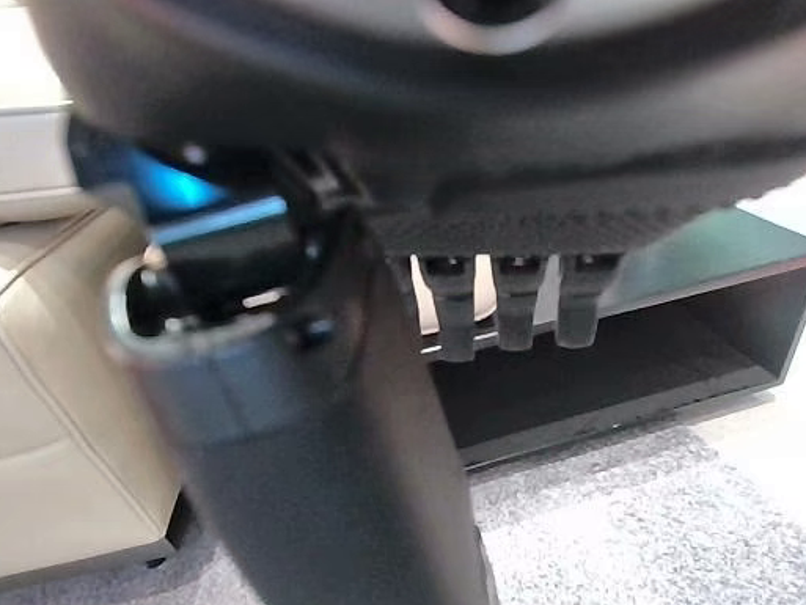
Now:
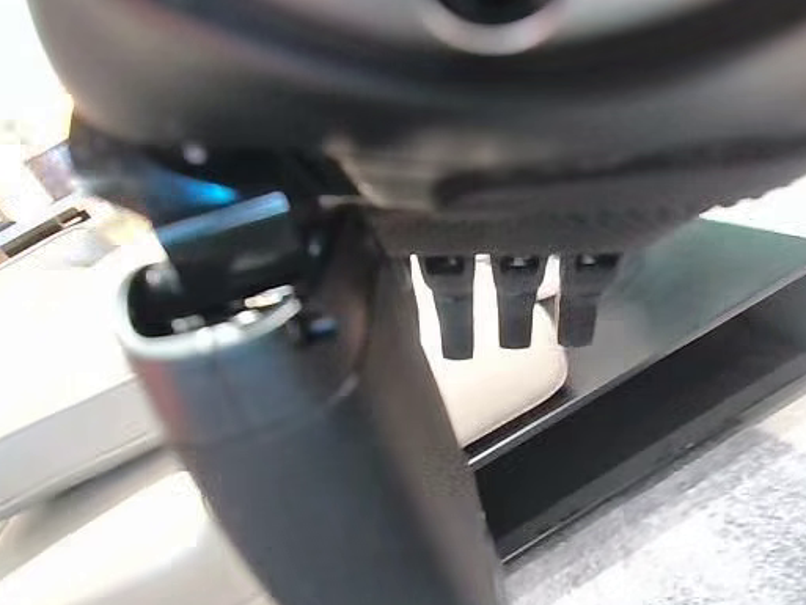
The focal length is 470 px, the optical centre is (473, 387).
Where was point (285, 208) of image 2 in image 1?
on the gripper
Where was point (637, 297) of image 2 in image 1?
hidden
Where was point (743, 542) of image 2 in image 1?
[637, 538]
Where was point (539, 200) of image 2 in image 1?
on the gripper
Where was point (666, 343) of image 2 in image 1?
[625, 301]
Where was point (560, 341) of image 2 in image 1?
moved
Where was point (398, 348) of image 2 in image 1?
on the gripper
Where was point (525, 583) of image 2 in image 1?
hidden
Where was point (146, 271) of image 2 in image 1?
on the gripper
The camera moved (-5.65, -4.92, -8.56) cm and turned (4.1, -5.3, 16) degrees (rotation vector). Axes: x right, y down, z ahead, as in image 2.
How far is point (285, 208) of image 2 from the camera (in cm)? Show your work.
In image 1: it moves with the camera, so can't triangulate
Depth by eye ≈ 5.4 cm
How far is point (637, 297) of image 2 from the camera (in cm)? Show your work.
In image 1: hidden, so can't triangulate
Depth by eye ≈ 66.5 cm
